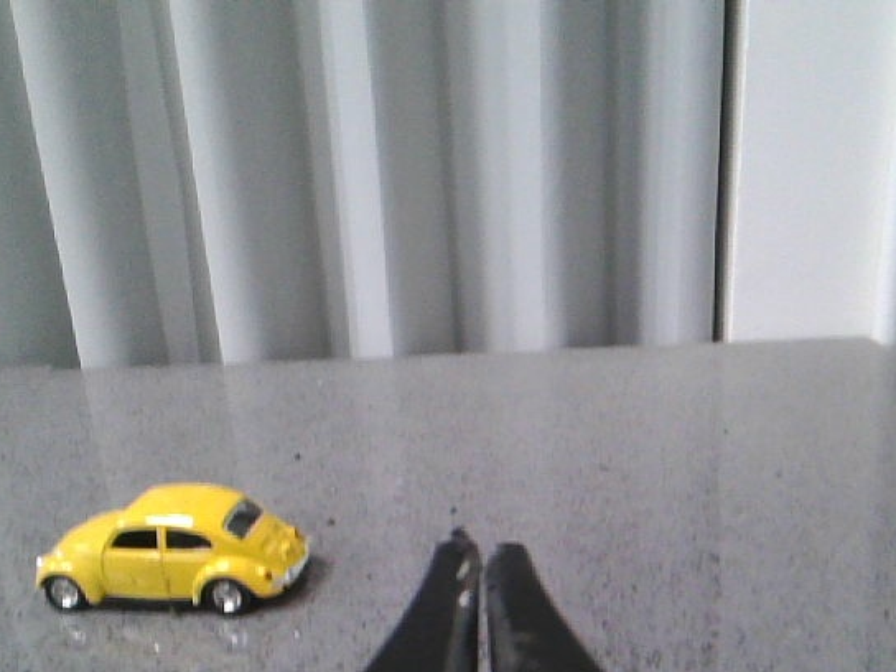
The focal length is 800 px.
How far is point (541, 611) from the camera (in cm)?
9.1
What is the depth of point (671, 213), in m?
0.640
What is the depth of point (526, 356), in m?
0.657
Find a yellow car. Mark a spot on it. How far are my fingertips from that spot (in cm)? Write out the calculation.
Where the fingertips would meet: at (485, 596), depth ≈ 11.7 cm
Yellow car: at (195, 542), depth ≈ 32.3 cm
Forward = object depth - fingertip depth = 32.3 - 11.7 = 20.6 cm
Right of the fingertips ≈ -11.5 cm
Down from the fingertips ≈ 3.4 cm
Total distance = sqrt(forward^2 + right^2 + down^2) = sqrt(20.6^2 + (-11.5)^2 + 3.4^2) = 23.8 cm
